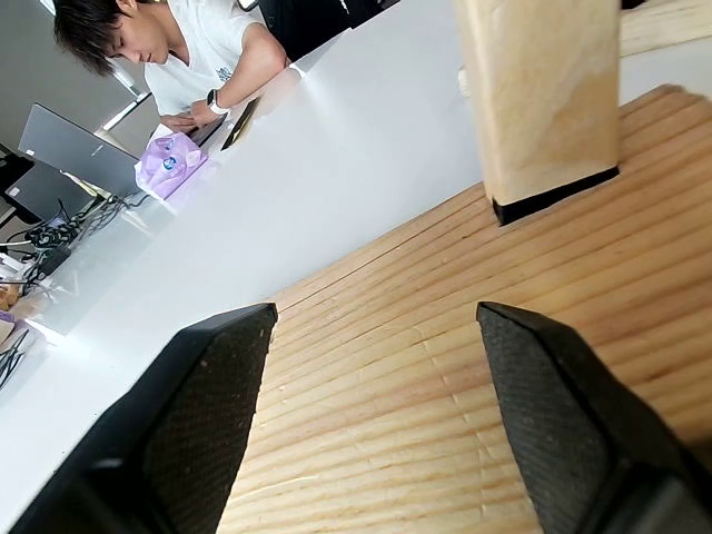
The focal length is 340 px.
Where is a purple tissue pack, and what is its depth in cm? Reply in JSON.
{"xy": [171, 158], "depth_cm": 59.8}
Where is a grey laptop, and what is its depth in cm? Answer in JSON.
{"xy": [56, 141], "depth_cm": 69.0}
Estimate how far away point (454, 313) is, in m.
0.131
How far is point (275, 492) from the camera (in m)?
0.127
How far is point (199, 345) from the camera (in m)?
0.066
